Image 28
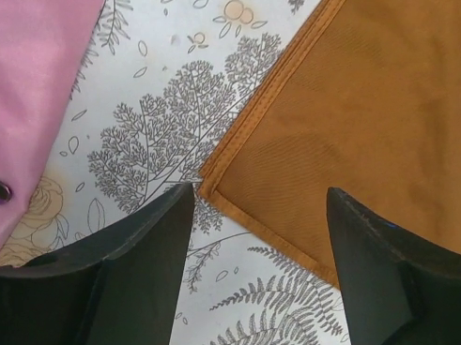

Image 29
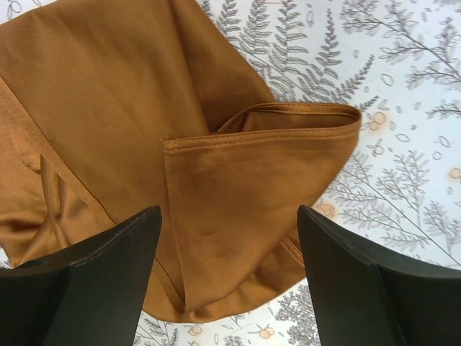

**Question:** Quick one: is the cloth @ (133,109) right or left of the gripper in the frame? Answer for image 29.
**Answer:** left

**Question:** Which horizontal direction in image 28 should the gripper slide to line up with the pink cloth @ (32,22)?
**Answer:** left

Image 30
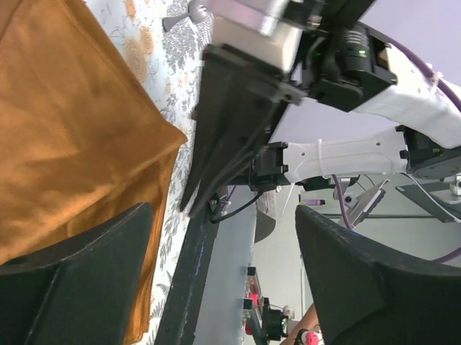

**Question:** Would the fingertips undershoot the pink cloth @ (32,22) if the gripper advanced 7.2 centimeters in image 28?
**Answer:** no

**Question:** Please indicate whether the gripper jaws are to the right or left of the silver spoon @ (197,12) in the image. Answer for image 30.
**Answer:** right

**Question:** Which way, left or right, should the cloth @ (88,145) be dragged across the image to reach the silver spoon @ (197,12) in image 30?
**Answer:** right

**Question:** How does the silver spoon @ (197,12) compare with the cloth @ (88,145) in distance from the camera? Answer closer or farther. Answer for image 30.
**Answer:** farther

